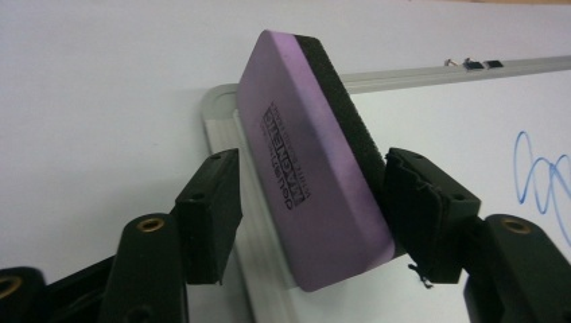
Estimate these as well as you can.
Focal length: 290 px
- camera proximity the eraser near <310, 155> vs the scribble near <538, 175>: eraser
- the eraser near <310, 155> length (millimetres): 106
